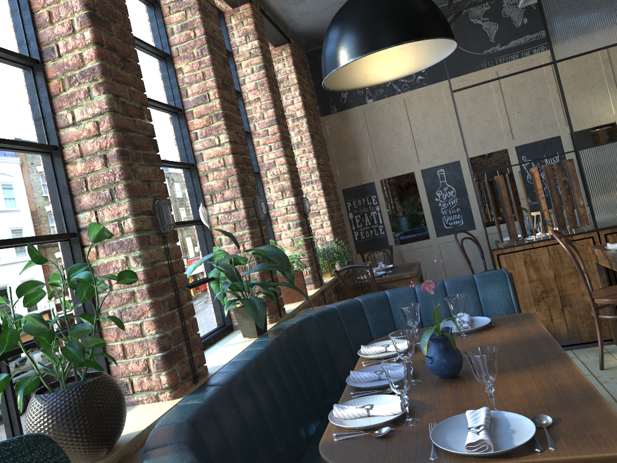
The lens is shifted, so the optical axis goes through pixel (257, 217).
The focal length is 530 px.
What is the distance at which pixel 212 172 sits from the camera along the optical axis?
3168mm

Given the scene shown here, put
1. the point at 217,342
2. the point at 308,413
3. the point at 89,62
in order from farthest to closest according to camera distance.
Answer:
the point at 217,342
the point at 308,413
the point at 89,62

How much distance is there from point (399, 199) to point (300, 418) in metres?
3.95

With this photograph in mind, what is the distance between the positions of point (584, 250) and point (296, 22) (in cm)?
328

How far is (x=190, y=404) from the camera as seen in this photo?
1.83 meters

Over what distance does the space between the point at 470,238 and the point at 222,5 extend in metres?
3.42

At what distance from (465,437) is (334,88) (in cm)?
142

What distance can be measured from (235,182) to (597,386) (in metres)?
2.48

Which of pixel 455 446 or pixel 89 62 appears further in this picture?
pixel 89 62

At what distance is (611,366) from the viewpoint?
3.43m

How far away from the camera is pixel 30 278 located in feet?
5.93

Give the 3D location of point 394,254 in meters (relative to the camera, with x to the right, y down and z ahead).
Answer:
(1.54, 0.41, 5.99)

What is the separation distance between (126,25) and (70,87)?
41cm

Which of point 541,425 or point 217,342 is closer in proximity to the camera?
point 541,425

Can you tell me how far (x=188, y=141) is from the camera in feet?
10.5

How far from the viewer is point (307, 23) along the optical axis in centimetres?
538

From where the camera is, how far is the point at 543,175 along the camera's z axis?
5.49m

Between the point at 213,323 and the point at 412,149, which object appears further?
the point at 412,149

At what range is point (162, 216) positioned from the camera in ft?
6.79

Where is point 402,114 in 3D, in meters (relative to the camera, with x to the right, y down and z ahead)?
(1.60, -1.15, 5.91)

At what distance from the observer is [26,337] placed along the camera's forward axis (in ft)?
5.69

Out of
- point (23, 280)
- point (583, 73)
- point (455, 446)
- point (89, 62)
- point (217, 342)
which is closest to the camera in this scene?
point (455, 446)

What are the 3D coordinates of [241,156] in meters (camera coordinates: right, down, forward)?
(-0.10, -0.37, 3.25)
